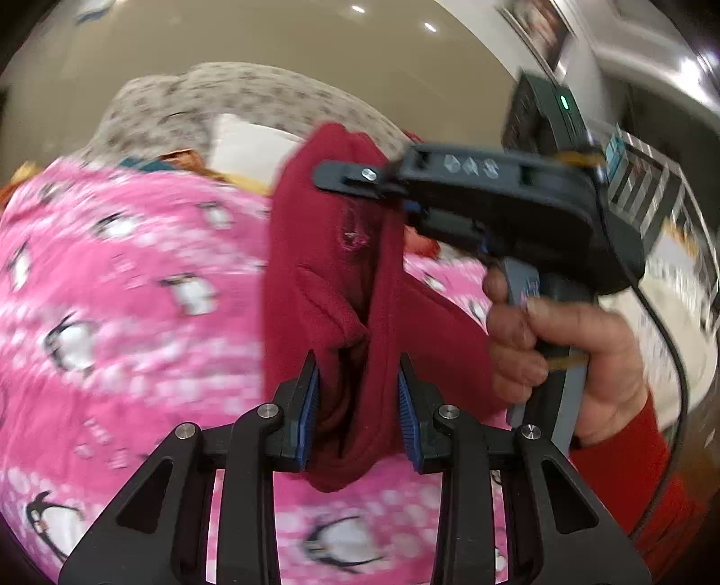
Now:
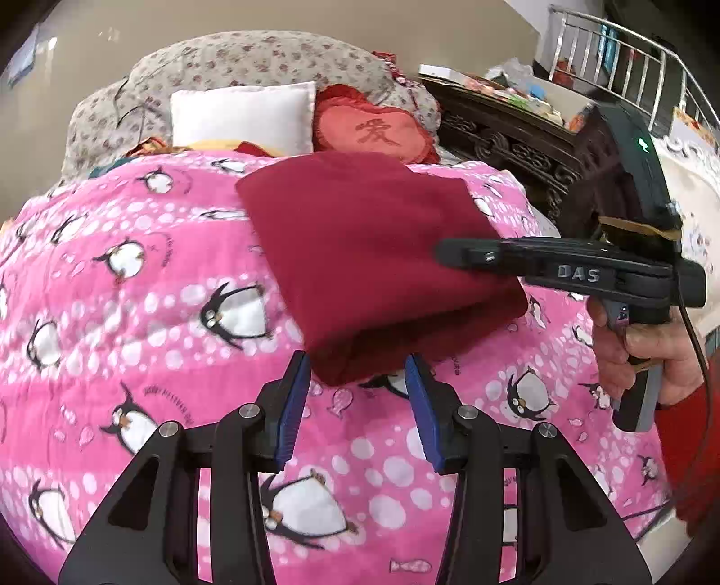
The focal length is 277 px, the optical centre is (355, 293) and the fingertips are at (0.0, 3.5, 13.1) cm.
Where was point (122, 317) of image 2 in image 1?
[179, 352]
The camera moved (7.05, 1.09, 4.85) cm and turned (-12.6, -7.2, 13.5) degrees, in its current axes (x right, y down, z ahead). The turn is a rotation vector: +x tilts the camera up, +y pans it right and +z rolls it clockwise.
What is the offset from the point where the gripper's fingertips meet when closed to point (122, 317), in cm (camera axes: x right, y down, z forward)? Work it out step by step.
In image 1: (179, 352)
Lens distortion: too large to triangulate
Depth by eye ≈ 15.0 cm
Right of the camera ≈ -17.2 cm
Down from the camera ≈ 1.8 cm
Offset = (right, down, depth) − fingertips = (-17.2, 1.8, 15.0) − (0.0, 3.5, 13.1) = (-17.2, -1.7, 1.9) cm
If I closed now, would that point be between the fingertips? no
